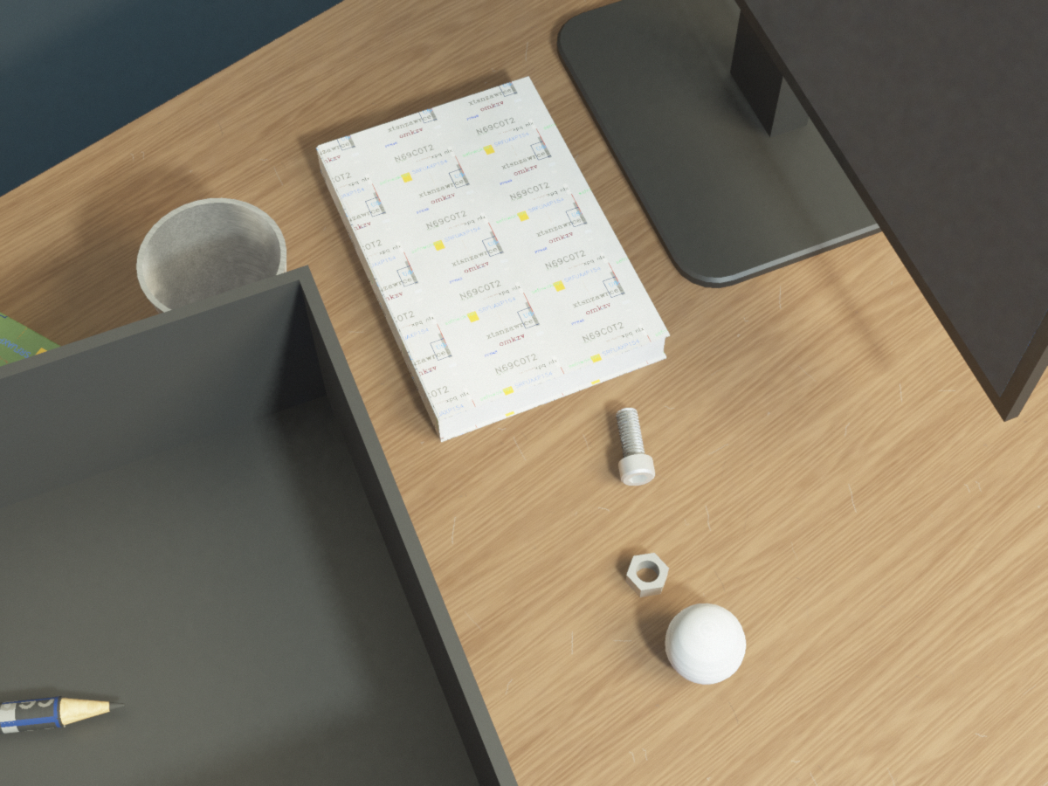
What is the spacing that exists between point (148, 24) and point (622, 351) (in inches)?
28.58

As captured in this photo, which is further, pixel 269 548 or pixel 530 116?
pixel 530 116

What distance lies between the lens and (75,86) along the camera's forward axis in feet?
4.527

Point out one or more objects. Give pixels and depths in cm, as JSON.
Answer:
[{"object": "bolt", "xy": [633, 451], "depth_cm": 83.4}, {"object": "ball", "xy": [705, 644], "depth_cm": 75.6}]

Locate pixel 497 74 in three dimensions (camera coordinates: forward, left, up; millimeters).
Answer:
(979, 17, 200)

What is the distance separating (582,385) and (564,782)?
22.3 centimetres

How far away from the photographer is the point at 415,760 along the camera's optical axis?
76.5 centimetres

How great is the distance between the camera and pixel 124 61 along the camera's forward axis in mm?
1397

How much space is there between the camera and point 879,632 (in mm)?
799

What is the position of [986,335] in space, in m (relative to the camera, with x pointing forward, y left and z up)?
(0.748, -0.222, 0.028)

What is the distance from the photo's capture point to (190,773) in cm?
76.2

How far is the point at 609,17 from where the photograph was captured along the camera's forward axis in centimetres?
98.9

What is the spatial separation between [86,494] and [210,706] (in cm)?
14.1

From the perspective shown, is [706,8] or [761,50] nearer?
[761,50]

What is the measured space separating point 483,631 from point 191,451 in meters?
0.190

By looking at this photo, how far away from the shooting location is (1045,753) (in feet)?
2.520

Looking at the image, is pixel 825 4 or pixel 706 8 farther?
pixel 706 8

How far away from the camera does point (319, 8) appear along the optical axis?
1.516 m
